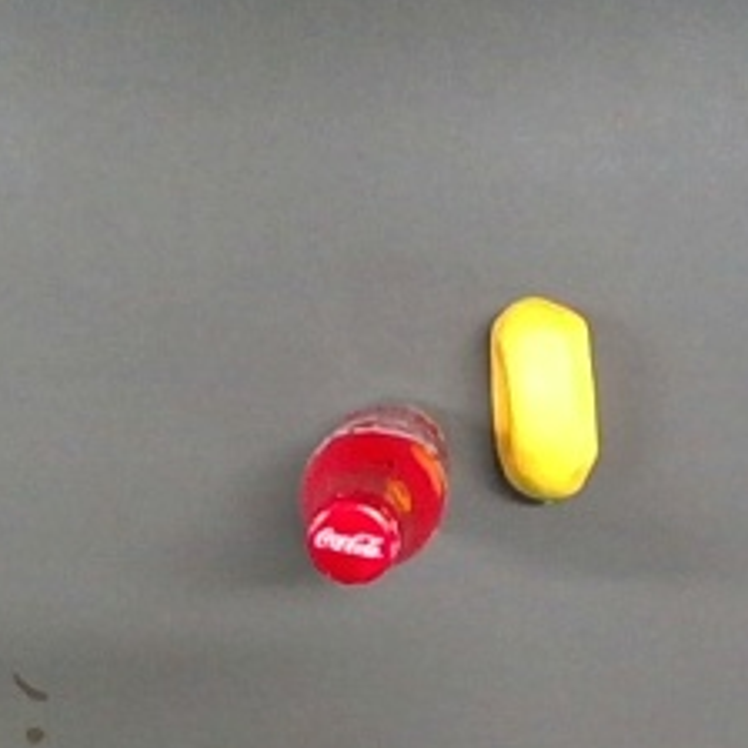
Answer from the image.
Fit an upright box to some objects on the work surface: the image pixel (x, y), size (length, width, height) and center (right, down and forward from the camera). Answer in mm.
1. red bottle: [375, 489]; [44, 43, 186]; [3, 34, 476] mm

